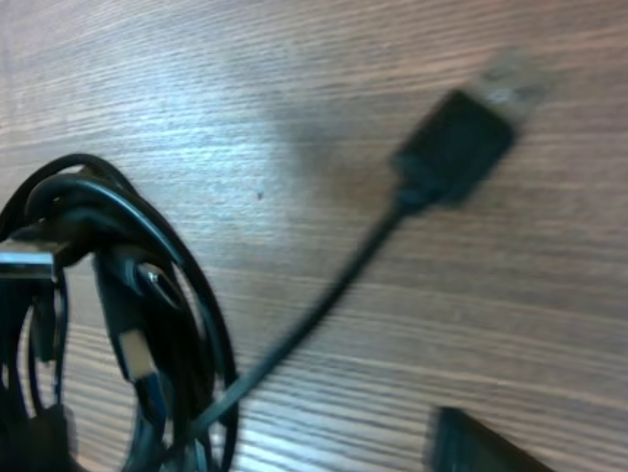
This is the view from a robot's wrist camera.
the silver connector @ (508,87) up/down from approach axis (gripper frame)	Up: 55 millimeters
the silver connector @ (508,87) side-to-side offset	Right: 95 millimeters
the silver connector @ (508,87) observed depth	180 millimeters
